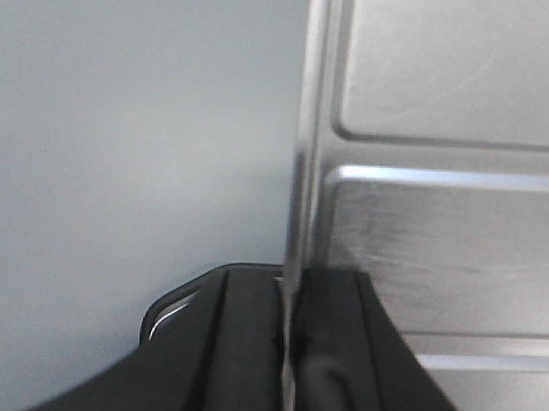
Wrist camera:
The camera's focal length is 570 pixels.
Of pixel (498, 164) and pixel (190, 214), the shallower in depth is pixel (498, 164).
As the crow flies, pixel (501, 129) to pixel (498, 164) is 0.7 cm.
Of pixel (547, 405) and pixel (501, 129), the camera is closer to pixel (501, 129).
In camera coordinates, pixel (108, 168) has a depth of 92.9 cm.
